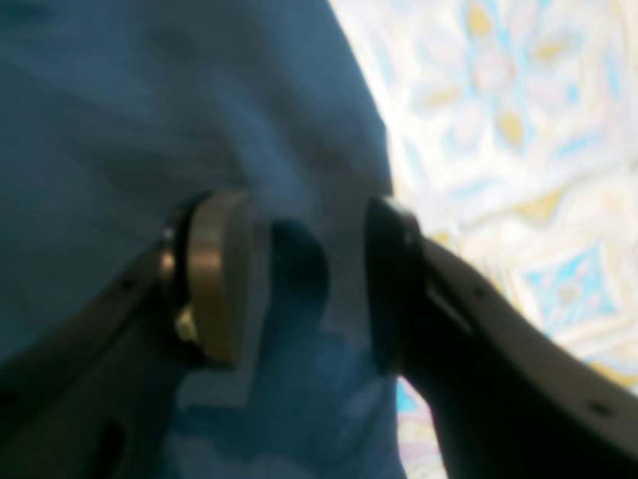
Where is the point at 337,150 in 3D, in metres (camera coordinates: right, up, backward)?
(0.007, 0.033, -0.157)

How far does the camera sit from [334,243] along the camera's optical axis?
0.489 feet

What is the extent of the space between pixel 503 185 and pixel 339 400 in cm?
10.5

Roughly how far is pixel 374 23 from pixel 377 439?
0.540ft

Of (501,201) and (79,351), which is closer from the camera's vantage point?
(79,351)

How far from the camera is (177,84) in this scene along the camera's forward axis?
5.87 inches

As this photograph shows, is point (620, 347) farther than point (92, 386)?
Yes

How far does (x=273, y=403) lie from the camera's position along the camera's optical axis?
16.4cm

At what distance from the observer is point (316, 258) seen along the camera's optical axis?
150 millimetres

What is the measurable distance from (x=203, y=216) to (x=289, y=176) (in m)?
0.06

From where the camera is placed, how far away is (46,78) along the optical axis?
5.86 inches

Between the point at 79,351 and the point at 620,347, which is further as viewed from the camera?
the point at 620,347

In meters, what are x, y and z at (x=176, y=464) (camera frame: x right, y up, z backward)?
(-0.059, -0.094, -0.167)

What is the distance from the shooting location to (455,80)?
16.7 cm

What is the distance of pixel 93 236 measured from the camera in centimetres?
15.2

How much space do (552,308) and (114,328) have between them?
15.5 cm

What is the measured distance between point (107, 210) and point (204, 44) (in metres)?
0.07

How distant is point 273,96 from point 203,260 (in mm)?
86

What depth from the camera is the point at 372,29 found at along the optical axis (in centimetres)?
17.0

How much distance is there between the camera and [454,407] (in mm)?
78

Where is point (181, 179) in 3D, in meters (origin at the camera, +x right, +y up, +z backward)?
(-0.050, 0.021, -0.149)
